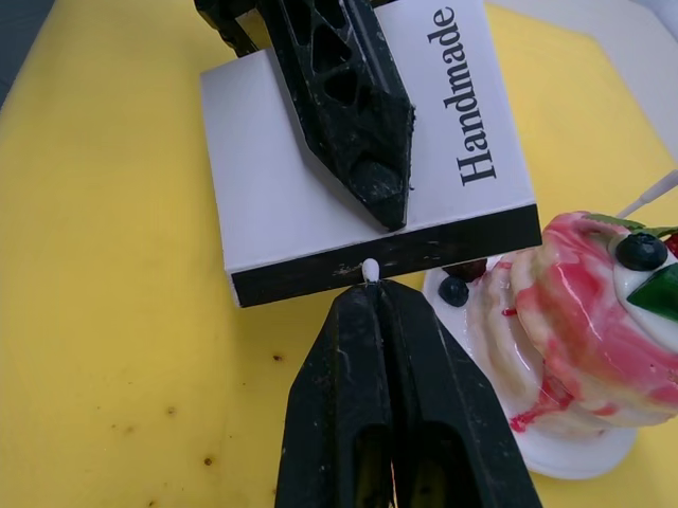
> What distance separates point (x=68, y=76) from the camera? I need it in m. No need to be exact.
About 0.19 meters.
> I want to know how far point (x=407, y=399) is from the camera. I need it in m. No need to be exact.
About 0.06 meters.
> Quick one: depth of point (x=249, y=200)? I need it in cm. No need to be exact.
About 12 centimeters.
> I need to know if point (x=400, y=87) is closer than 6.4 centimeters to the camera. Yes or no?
No.
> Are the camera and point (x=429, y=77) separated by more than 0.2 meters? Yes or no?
No.
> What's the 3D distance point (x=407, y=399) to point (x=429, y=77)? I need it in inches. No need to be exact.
About 3 inches.
